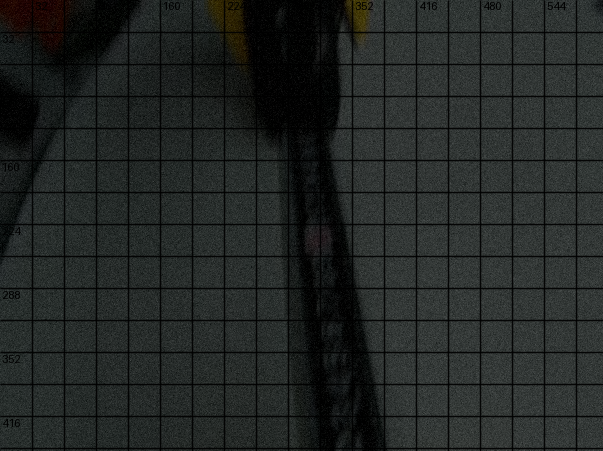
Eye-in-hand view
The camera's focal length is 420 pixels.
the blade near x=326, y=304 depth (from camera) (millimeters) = 153
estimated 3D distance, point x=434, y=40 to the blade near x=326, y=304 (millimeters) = 228
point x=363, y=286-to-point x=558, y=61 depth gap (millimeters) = 94
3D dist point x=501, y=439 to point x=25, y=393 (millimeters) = 201
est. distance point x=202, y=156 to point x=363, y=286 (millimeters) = 122
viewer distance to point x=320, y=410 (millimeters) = 124
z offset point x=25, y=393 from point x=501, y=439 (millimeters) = 33
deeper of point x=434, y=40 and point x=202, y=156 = point x=434, y=40
